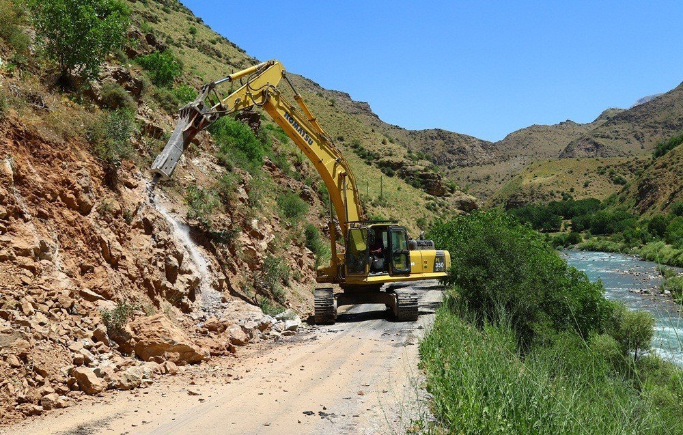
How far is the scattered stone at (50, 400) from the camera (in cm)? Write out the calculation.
Endpoints: (40, 400), (58, 400)
Real size ≈ 26.0 cm
Size in pixels = 58 - 40 = 18 px
Focal length ≈ 530 px
Distance from the camera = focal length * real size / size in pixels = 530 * 26.0 / 18 = 765.6 cm
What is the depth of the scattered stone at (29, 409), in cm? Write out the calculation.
Endpoints: (18, 410), (43, 410)
Real size ≈ 34.1 cm
Size in pixels = 43 - 18 = 25 px
Distance from the camera = focal length * real size / size in pixels = 530 * 34.1 / 25 = 722.9 cm
